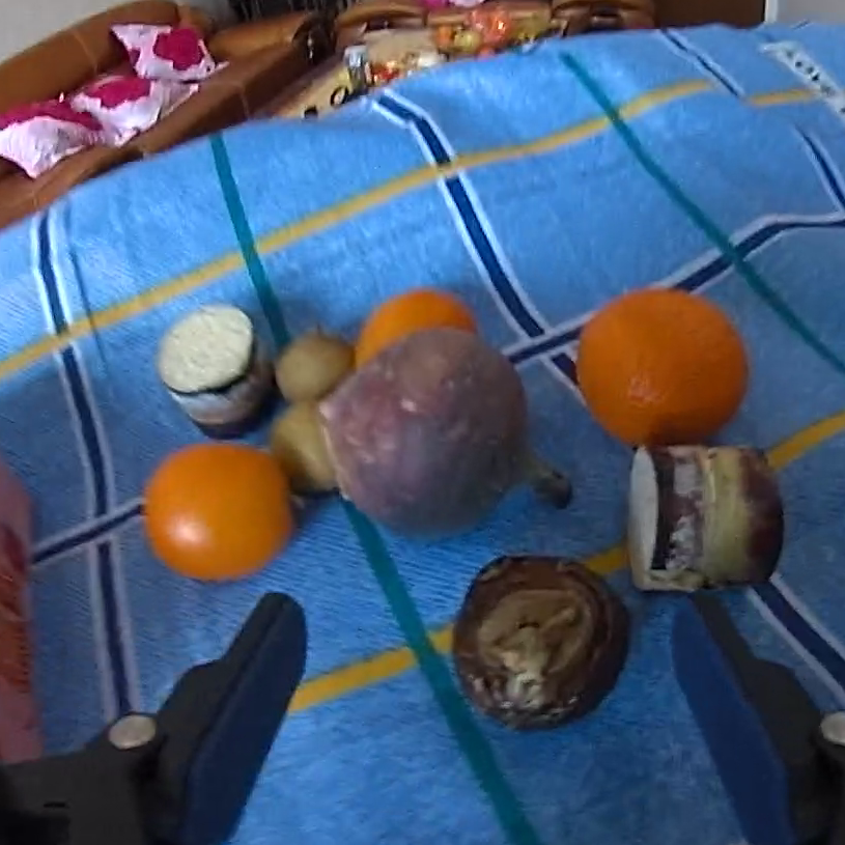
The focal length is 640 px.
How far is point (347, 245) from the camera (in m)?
0.218
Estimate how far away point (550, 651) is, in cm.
11.8
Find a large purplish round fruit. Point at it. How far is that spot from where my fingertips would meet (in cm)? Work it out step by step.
Where the fingertips would meet: pixel (484, 605), depth ≈ 13.1 cm
Large purplish round fruit: pixel (427, 431), depth ≈ 13.3 cm
Ahead = object depth - fingertip depth = 13.3 - 13.1 = 0.2 cm
Right of the fingertips ≈ -1.2 cm
Down from the fingertips ≈ -3.7 cm
Straight-line distance = √(ahead² + right² + down²) = √(0.2² + (-1.2)² + (-3.7)²) = 3.9 cm
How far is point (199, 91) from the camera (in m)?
2.012
